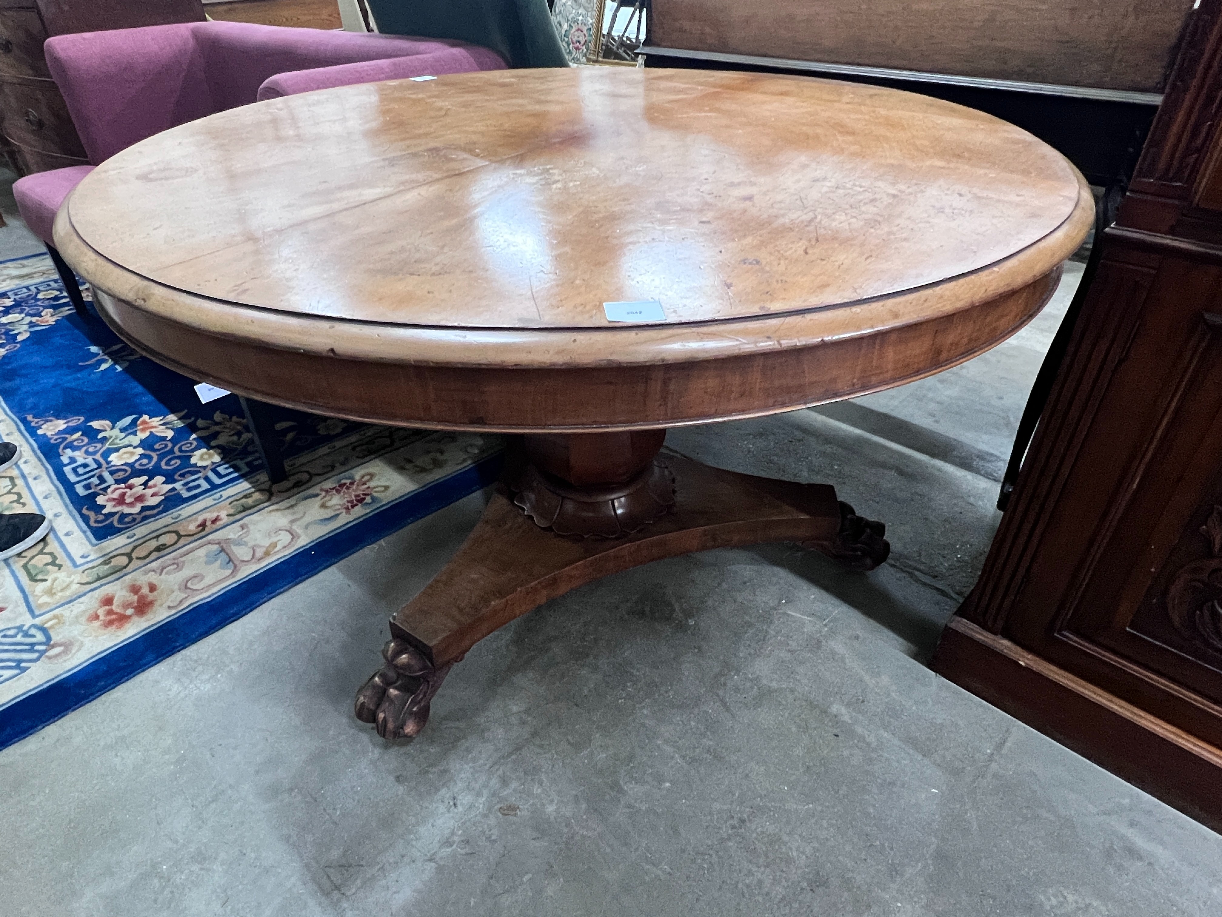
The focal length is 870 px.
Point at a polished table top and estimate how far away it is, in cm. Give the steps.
Pixel: (577, 236)
Edges: (64, 251), (1083, 229)
Span in the image = √((1083 - 64)² + (251 - 229)²) = 1019 px
Real span ≈ 108.4 cm
Depth = focal length × real span / span in the image = 870 × 108.4 / 1019 = 92.5 cm
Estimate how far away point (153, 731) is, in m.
1.316
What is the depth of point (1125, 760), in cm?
125.2
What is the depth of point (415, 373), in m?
0.781
